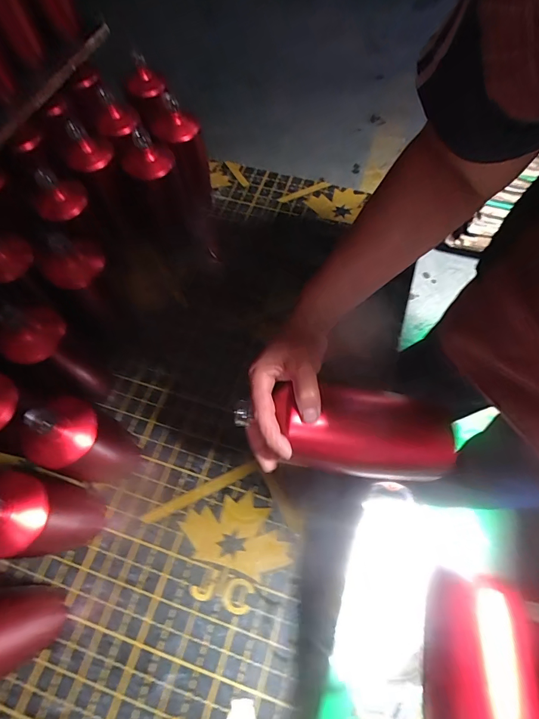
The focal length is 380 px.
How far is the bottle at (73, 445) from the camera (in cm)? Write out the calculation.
Edges: (22, 418), (139, 460)
Physical size ≈ 15.1 cm
Apparent size = √((139 - 22)² + (460 - 418)²) = 124 px
Depth = focal length × physical size / apparent size = 380 × 15.1 / 124 = 46.3 cm
